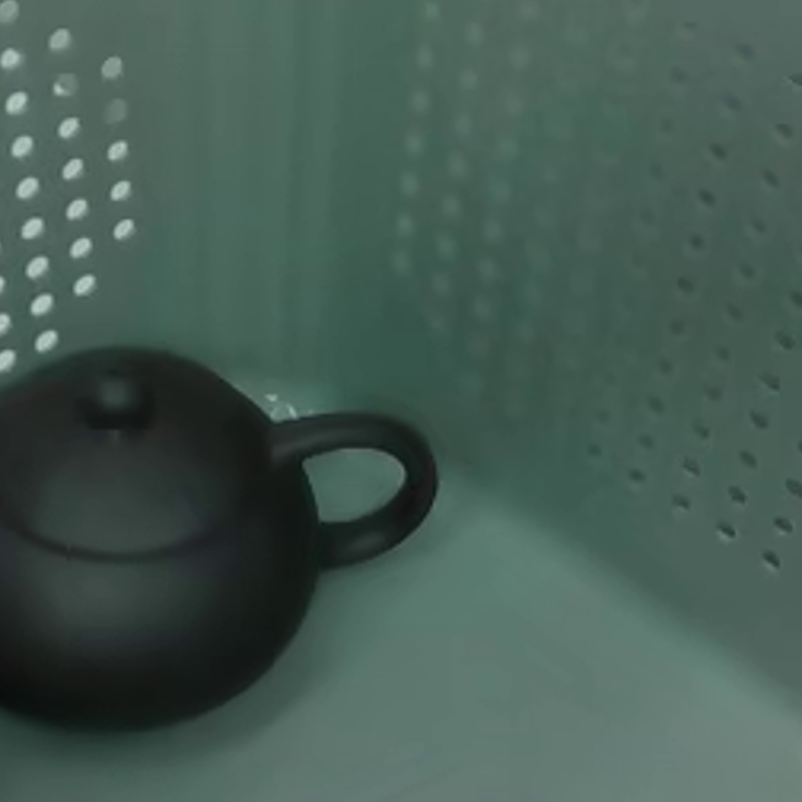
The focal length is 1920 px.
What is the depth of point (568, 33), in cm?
34.5
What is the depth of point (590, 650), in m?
0.40
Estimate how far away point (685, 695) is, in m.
0.40
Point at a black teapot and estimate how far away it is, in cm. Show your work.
Position in the image: (106, 552)
Edges: (61, 361), (262, 674)
Size in the image = √((262 − 61)² + (674 − 361)²) = 372 px
Real size ≈ 7.5 cm
Depth = focal length × real size / size in the image = 1920 × 7.5 / 372 = 38.7 cm
